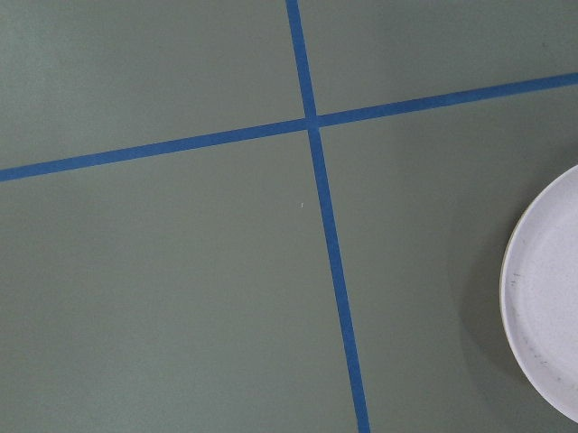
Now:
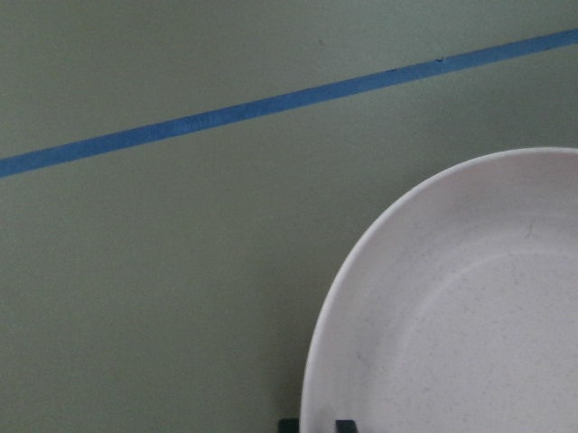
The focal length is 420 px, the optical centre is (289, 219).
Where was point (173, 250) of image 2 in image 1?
[441, 174]
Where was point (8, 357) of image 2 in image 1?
[358, 220]
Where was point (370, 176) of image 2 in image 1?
[557, 143]
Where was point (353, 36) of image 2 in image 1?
[565, 40]
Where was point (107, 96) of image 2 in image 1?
[405, 72]
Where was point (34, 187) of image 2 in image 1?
[365, 128]
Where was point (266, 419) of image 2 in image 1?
[481, 264]
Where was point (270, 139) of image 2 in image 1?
[502, 112]
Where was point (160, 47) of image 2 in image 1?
[438, 37]
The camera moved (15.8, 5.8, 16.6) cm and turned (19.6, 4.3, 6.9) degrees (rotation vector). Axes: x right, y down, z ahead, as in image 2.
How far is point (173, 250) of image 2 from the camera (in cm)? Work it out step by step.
Same point in image 1: (441, 174)
Lens distortion: small
Corrected for the turn = (441, 174) rotated by (-19.6, -4.3, -6.9) degrees = (410, 303)
Parallax in x = 410 - 173 = 237 px
Pixels from centre = 410 - 289 = 121 px
Depth = (focal length * move right - pixels from centre * move ahead) / parallax = (420 * 15.8 - 121 * 16.6) / 237 = (6636 - 2008.6) / 237 = 4627.4 / 237 = 19.5 cm
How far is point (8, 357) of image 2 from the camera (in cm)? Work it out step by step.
Same point in image 1: (358, 220)
Lens distortion: small
Corrected for the turn = (358, 220) rotated by (-19.6, -4.3, -6.9) degrees = (337, 362)
Parallax in x = 337 - 8 = 329 px
Pixels from centre = 337 - 289 = 48 px
Depth = (focal length * move right - pixels from centre * move ahead) / parallax = (420 * 15.8 - 48 * 16.6) / 329 = (6636 - 796.8) / 329 = 5839.2 / 329 = 17.7 cm
